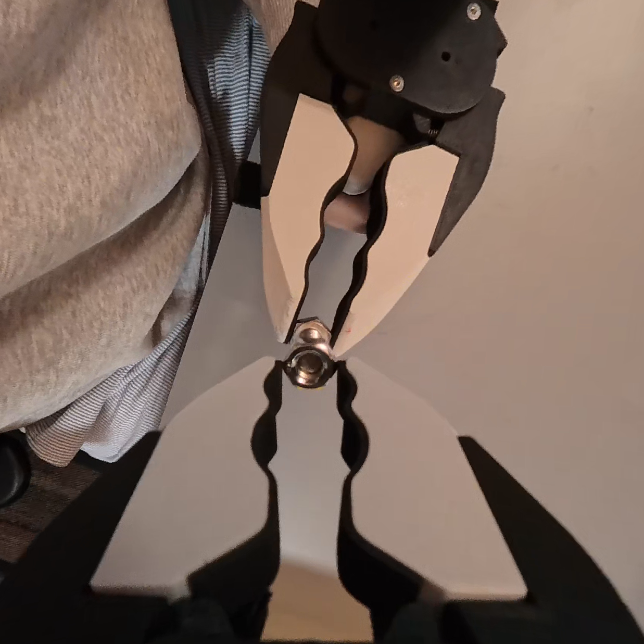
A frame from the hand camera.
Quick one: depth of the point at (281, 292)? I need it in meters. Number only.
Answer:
0.170
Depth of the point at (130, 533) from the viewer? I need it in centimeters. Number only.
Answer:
6.6
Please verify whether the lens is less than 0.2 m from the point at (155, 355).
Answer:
Nope.
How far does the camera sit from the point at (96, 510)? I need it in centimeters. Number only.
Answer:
7.0
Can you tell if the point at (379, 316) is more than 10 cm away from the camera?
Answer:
Yep.
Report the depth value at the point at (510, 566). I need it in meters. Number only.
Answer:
0.063
